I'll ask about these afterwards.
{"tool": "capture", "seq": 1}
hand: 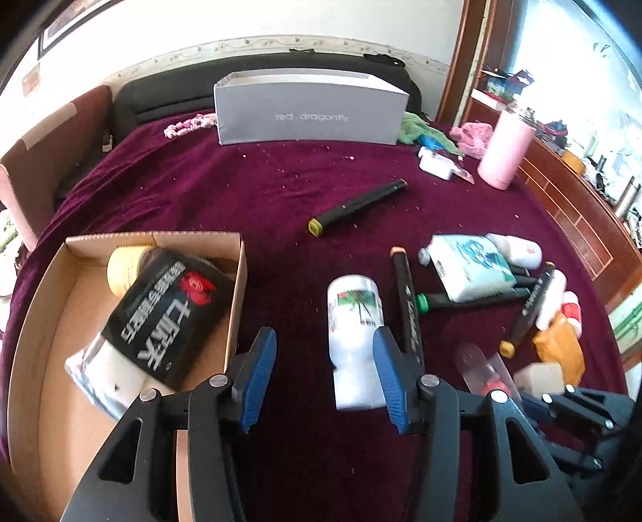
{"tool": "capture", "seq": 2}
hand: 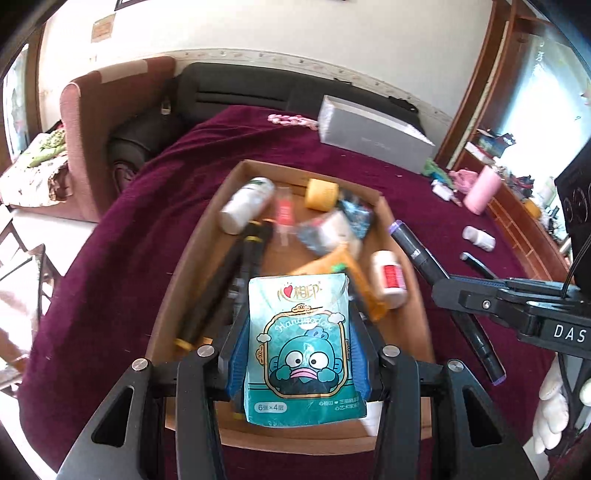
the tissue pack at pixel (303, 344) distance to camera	0.094 metres.
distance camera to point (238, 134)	0.414 metres.
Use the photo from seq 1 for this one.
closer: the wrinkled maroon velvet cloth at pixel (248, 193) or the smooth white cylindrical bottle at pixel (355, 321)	The smooth white cylindrical bottle.
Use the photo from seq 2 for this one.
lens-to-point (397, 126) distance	0.593 metres.
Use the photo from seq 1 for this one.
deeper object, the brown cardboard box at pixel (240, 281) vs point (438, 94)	Point (438, 94).
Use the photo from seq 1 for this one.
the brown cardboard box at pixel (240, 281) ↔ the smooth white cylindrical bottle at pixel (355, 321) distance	0.071 metres.
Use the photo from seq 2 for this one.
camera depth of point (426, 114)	1.426 metres.
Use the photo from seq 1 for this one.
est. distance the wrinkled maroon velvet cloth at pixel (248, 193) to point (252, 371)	0.208 metres.
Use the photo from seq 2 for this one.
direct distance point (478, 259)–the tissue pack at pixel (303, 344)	0.422 metres.
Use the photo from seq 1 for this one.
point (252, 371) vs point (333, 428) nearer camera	Point (252, 371).
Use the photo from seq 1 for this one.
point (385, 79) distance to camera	1.033 metres.
